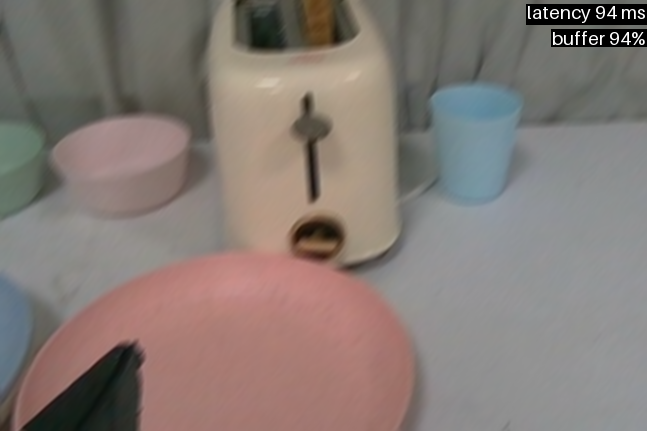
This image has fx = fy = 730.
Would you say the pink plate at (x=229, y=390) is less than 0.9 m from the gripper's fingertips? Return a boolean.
True

